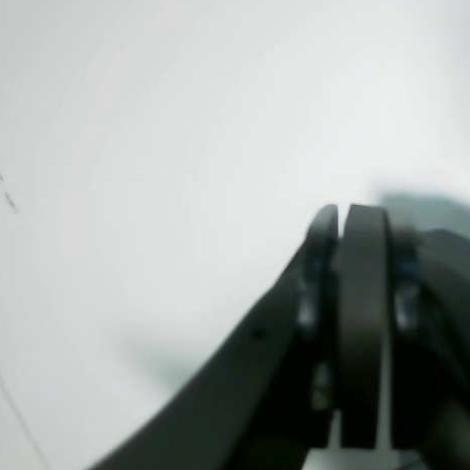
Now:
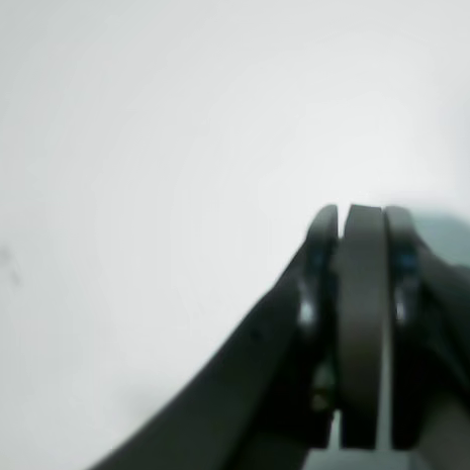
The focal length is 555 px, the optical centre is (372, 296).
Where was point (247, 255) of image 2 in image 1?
[266, 172]
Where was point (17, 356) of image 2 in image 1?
[22, 286]
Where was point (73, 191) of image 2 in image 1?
[64, 99]
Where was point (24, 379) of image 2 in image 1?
[32, 311]
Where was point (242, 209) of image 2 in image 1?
[258, 118]
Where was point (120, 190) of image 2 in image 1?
[117, 97]
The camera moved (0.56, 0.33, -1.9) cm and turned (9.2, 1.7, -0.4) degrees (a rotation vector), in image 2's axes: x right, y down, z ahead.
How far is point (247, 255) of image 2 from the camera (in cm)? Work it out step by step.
Same point in image 1: (266, 172)
Lens distortion: small
Corrected for the turn = (266, 172) rotated by (-9.2, -1.7, 0.4) degrees = (252, 262)
Parallax in y = 262 − 255 = 7 px, too small to triangulate
Depth by eye ≈ 16.2 cm
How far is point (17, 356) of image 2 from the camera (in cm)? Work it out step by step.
Same point in image 1: (22, 286)
Lens distortion: small
Corrected for the turn = (22, 286) rotated by (-9.2, -1.7, 0.4) degrees = (-5, 374)
Parallax in x = -5 − 17 = -22 px
Pixels from centre = -5 − 372 = -377 px
Depth = (focal length × move right − pixels from centre × move ahead) ÷ parallax = (555 × 0.56 − (-377) × (-1.9)) ÷ (-22) = (310.8 − 716.3) ÷ (-22) = -405.5 ÷ (-22) = 18.4 cm
